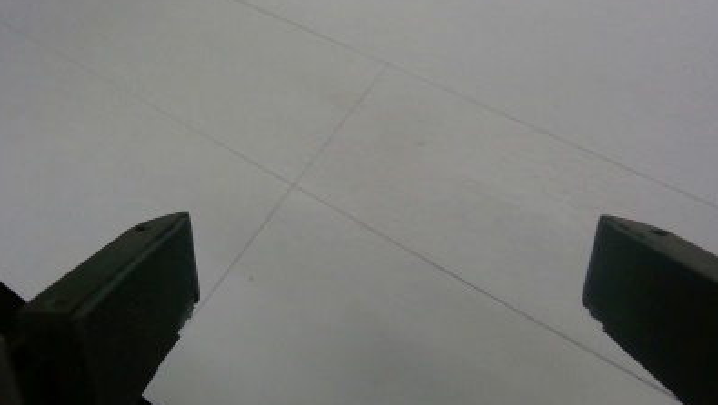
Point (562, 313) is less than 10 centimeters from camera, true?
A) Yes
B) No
B) No
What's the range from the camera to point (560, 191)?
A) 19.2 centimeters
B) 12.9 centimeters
A) 19.2 centimeters
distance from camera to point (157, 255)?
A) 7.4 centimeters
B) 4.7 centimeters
A) 7.4 centimeters
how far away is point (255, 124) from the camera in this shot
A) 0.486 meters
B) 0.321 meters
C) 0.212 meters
C) 0.212 meters
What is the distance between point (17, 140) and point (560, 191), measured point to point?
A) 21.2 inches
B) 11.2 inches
B) 11.2 inches
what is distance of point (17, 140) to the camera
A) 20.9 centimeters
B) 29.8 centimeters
A) 20.9 centimeters
